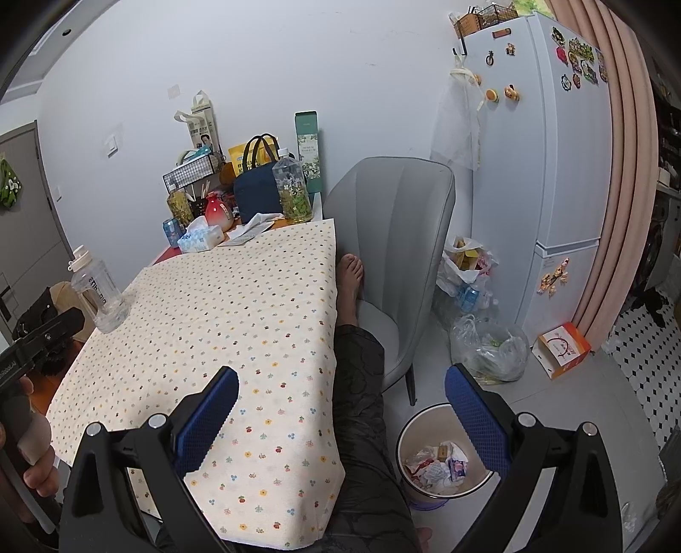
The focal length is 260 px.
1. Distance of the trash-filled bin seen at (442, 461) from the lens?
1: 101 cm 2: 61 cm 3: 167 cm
2
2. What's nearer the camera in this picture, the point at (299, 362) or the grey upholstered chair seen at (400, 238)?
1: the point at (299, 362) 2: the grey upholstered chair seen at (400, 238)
1
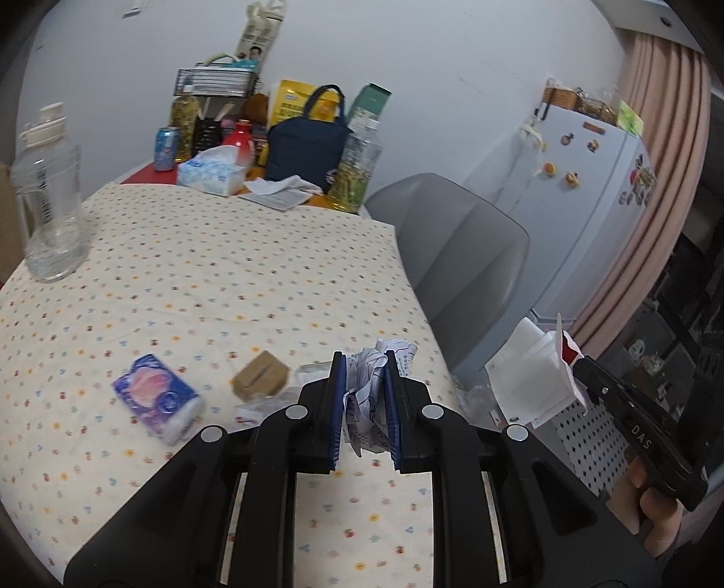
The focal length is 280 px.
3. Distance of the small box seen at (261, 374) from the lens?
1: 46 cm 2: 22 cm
2
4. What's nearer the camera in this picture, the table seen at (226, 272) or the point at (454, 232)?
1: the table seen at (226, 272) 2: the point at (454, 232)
1
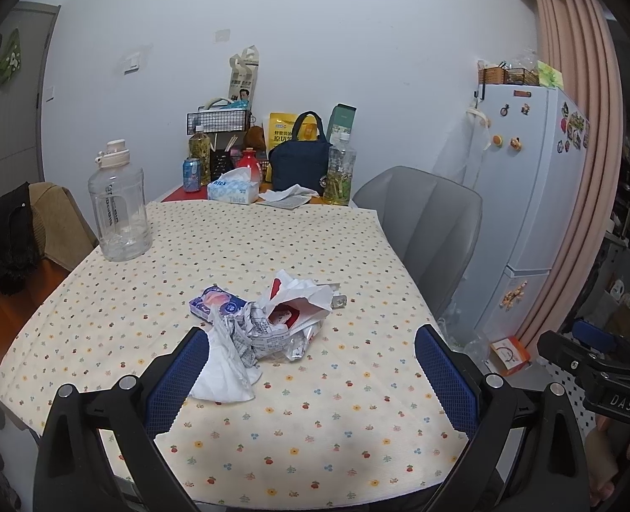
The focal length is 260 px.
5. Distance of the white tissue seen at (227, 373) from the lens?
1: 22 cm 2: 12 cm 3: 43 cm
1
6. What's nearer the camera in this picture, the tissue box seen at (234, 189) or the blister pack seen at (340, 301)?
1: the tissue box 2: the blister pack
2
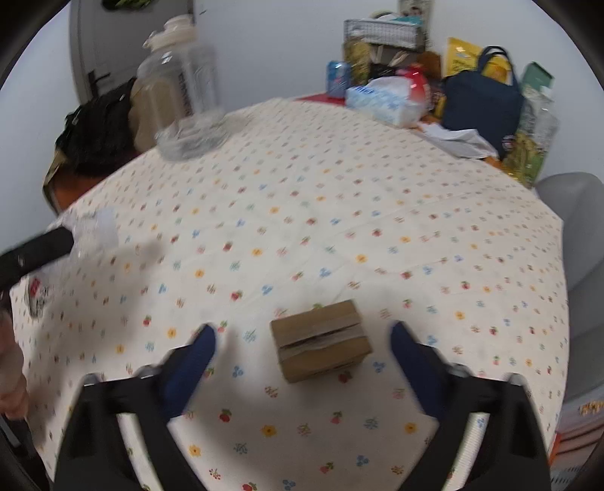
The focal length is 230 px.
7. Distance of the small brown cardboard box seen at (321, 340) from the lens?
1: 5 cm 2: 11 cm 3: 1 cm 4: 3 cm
2
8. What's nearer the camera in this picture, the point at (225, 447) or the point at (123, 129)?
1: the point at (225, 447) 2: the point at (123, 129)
1
